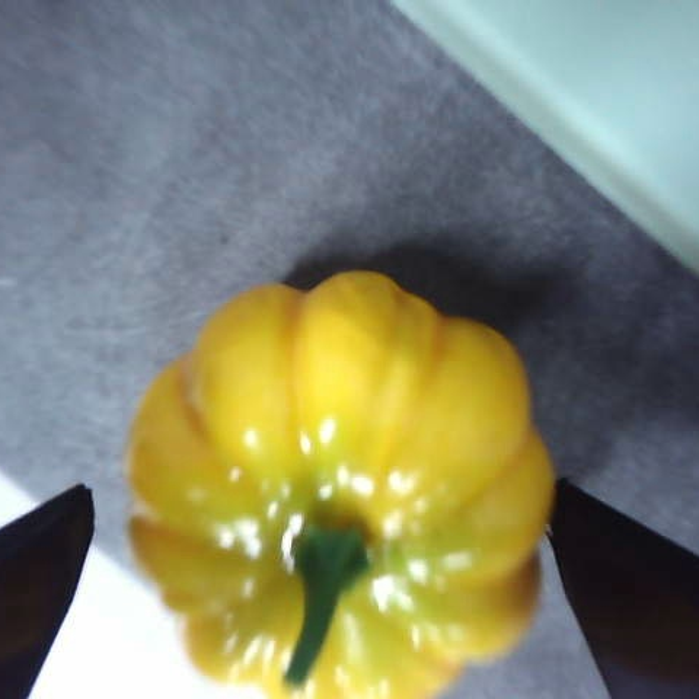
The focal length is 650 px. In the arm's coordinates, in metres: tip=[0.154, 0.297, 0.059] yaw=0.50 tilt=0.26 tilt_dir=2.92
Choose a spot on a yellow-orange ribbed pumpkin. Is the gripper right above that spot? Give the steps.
Yellow-orange ribbed pumpkin: pixel (338, 466)
Going straight down, the gripper lands at: (325, 505)
Gap right in the picture: about 0.005 m
Gap up in the picture: about 0.015 m
Picture right, in the arm's axes = (cos(yaw), sin(yaw)) = (cos(0.50), sin(0.50)) = (0.878, 0.479)
Picture up, in the arm's axes = (-sin(yaw), cos(yaw)) = (-0.479, 0.878)
Move = gap right * picture right + gap up * picture up = 0.005 * (0.878, 0.479) + 0.015 * (-0.479, 0.878) = (-0.003, 0.016) m
New position = tip + move = (0.154, 0.297) + (-0.003, 0.016) = (0.151, 0.313) m
Length of the move = sqrt((-0.003)^2 + 0.016^2) = 0.016 m
Lined up (within 0.02 m)? 0.016 < 0.02, so yes
